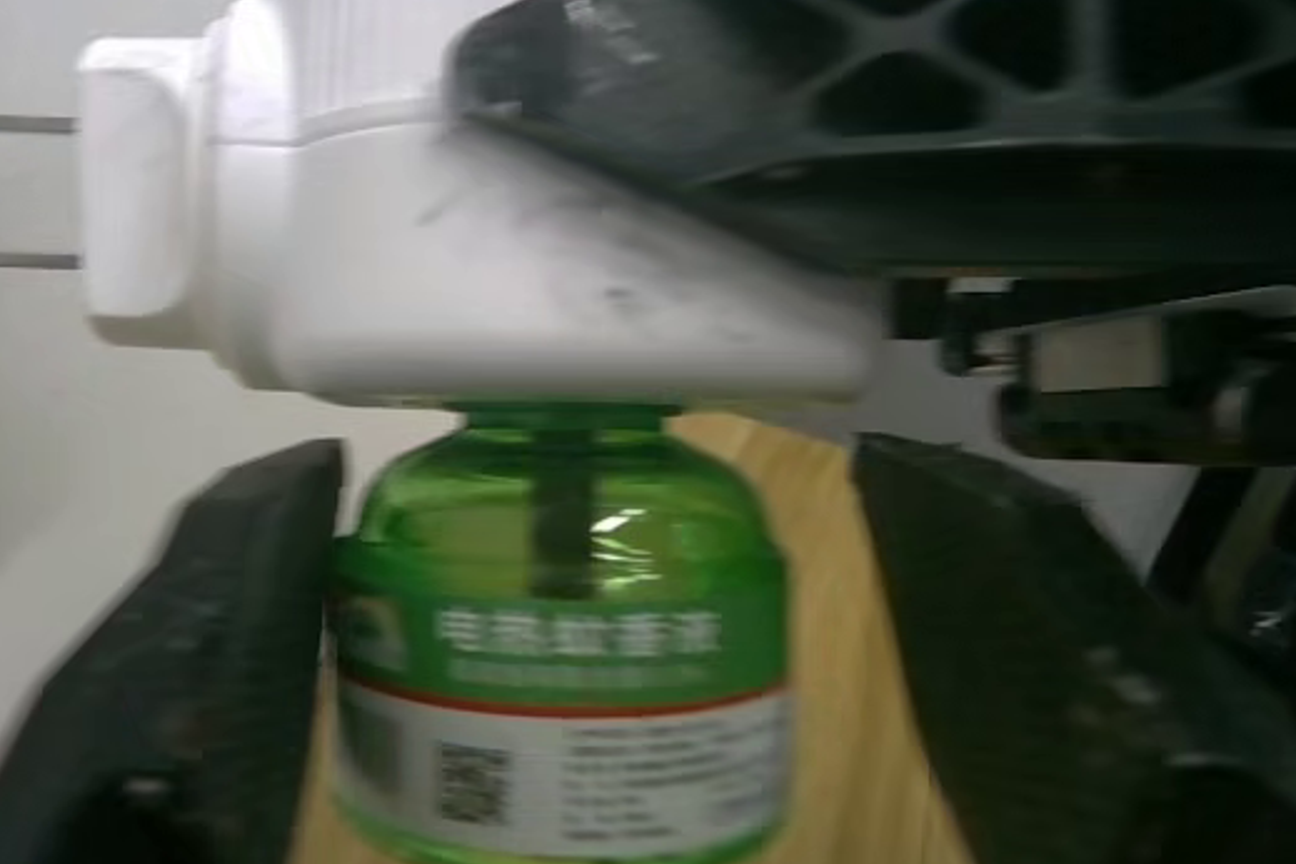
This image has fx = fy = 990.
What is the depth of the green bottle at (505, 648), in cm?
8.6
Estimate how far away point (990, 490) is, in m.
0.072
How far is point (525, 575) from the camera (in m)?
0.079
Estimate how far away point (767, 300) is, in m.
0.071
